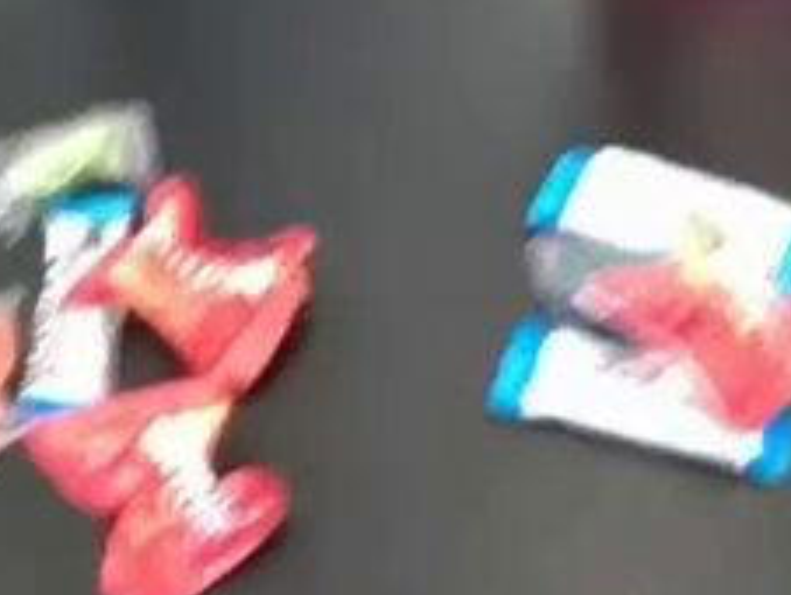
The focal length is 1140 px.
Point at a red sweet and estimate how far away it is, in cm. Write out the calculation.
Position in the image: (218, 295)
Endpoints: (133, 234), (292, 323)
Apparent span = sqrt((292 - 133)**2 + (323 - 234)**2) = 182 px
Physical span ~ 6.1 cm
Depth = focal length * physical span / apparent span = 1140 * 6.1 / 182 = 38.2 cm
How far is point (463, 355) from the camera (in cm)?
38.9
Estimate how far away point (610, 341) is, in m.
0.37
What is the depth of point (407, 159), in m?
0.42
